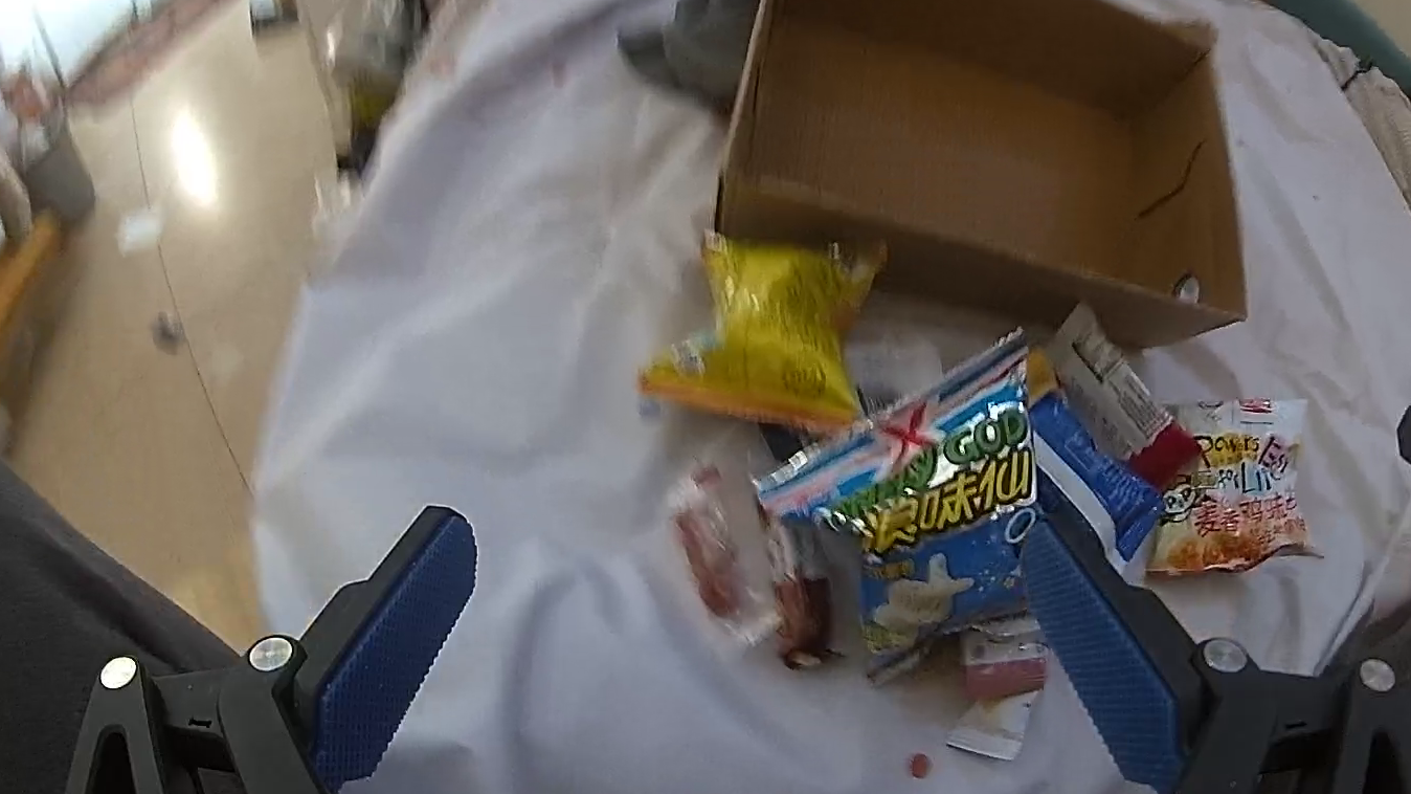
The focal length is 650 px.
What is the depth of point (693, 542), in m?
0.246
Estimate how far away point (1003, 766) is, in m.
0.196
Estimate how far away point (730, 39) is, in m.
0.416
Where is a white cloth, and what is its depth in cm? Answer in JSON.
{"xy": [599, 787], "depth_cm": 16.7}
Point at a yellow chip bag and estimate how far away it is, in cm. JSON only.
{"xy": [768, 361], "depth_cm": 24.3}
